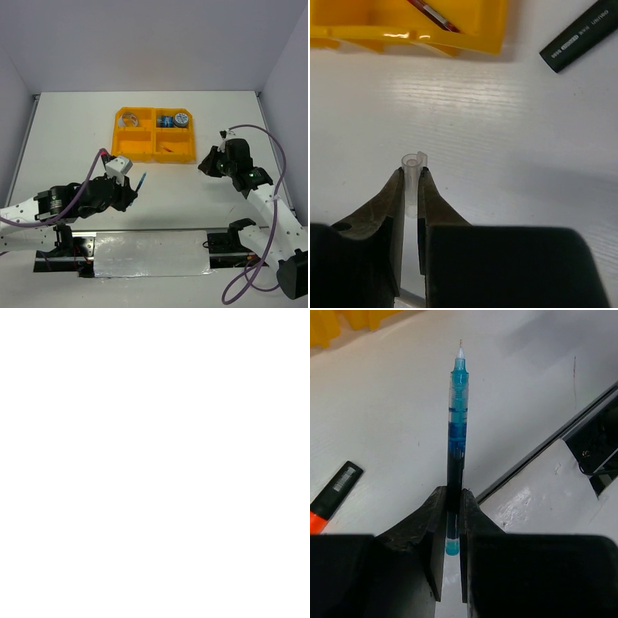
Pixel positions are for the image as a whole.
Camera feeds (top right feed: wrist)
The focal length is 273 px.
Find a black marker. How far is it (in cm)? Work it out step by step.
Pixel: (588, 28)
Endpoints: (585, 12), (606, 36)
Apparent span = √((606 - 585)² + (36 - 12)²) = 32 px
Actual span ≈ 2.5 cm
Depth = focal length · actual span / apparent span = 273 · 2.5 / 32 = 21.3 cm
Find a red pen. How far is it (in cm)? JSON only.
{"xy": [422, 4], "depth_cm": 27.5}
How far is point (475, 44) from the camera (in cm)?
21.5
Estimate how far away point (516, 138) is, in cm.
25.2
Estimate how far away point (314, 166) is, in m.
0.380
